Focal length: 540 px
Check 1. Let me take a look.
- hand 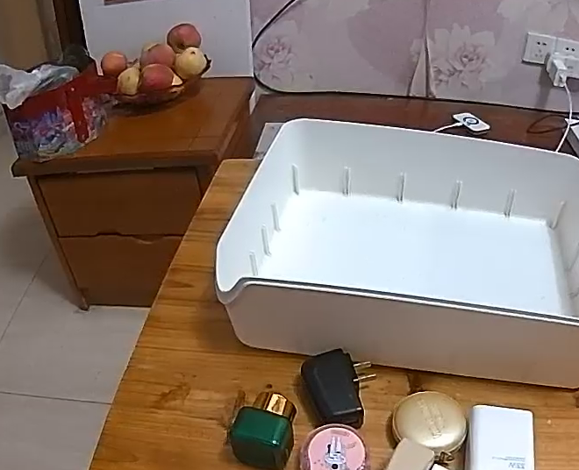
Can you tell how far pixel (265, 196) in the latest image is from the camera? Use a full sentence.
Pixel (265, 196) in the latest image is at a depth of 19.3 inches.
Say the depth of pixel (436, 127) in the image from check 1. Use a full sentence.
The distance between the lens and pixel (436, 127) in the image from check 1 is 51.0 inches.
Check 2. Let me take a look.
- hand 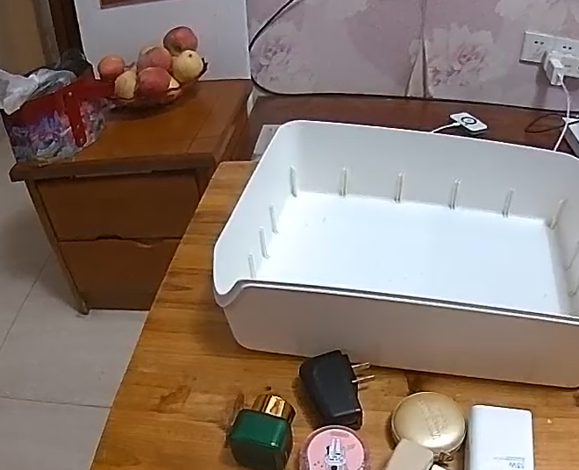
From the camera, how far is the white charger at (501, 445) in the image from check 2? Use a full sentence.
The range from the camera to the white charger at (501, 445) in the image from check 2 is 12.2 inches.
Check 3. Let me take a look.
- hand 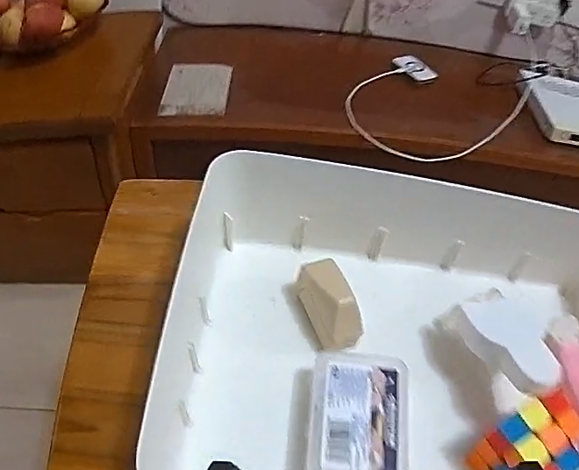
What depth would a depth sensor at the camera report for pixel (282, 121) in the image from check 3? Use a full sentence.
The distance from the camera to pixel (282, 121) in the image from check 3 comes out to 38.5 inches.
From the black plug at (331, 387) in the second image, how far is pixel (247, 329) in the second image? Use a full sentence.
The direct distance between the black plug at (331, 387) in the second image and pixel (247, 329) in the second image works out to 3.1 inches.
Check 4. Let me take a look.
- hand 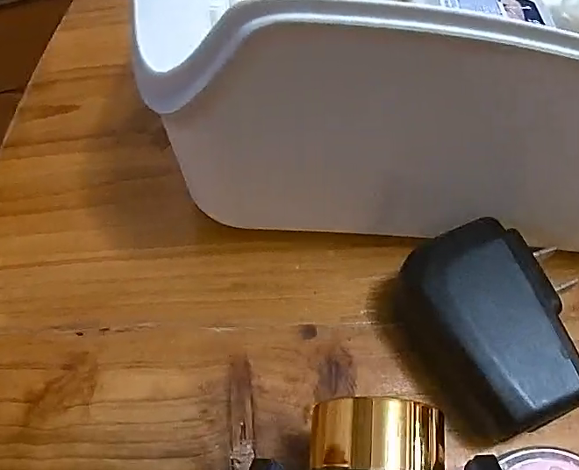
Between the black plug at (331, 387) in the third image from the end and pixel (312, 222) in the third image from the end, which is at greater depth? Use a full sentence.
Between the black plug at (331, 387) in the third image from the end and pixel (312, 222) in the third image from the end, the greater distance from the camera belongs to pixel (312, 222) in the third image from the end.
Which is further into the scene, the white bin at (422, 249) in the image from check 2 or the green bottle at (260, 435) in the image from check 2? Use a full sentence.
Seen from the camera, of the white bin at (422, 249) in the image from check 2 and the green bottle at (260, 435) in the image from check 2 the further one is the white bin.
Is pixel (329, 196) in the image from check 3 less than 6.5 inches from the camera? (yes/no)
no
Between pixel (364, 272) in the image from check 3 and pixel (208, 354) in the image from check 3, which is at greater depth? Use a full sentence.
Between pixel (364, 272) in the image from check 3 and pixel (208, 354) in the image from check 3, the one lying at greater depth is pixel (364, 272) in the image from check 3.
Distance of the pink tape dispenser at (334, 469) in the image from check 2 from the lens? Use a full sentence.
Seen from the camera, the pink tape dispenser at (334, 469) in the image from check 2 lies at a depth of 12.5 inches.
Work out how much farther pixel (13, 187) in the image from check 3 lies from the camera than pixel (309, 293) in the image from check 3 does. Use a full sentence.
Along the optical axis, pixel (13, 187) in the image from check 3 is offset behind pixel (309, 293) in the image from check 3 by 21.1 inches.
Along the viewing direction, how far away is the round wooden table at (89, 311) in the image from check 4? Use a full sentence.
Along the camera's viewing axis, the round wooden table at (89, 311) in the image from check 4 is 6.0 inches out.
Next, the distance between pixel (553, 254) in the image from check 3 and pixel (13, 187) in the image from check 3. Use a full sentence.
Measured point to point, pixel (553, 254) in the image from check 3 and pixel (13, 187) in the image from check 3 are 34.5 inches apart.
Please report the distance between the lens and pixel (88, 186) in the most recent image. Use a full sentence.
The distance from the camera to pixel (88, 186) in the most recent image comes out to 7.1 inches.
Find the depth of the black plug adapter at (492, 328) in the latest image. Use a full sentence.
By my estimate, the black plug adapter at (492, 328) in the latest image is 4.9 inches from the camera.
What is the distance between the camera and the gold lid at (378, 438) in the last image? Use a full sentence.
The gold lid at (378, 438) in the last image lies at roughly 3.9 inches from the camera.
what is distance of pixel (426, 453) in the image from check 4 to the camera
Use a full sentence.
Pixel (426, 453) in the image from check 4 is at a depth of 3.9 inches.
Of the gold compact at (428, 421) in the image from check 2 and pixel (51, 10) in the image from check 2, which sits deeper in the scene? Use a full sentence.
As for the gold compact at (428, 421) in the image from check 2 and pixel (51, 10) in the image from check 2, the farther away is pixel (51, 10) in the image from check 2.
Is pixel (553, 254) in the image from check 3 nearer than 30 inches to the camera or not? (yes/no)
yes
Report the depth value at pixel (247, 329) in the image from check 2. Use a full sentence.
The depth of pixel (247, 329) in the image from check 2 is 15.6 inches.
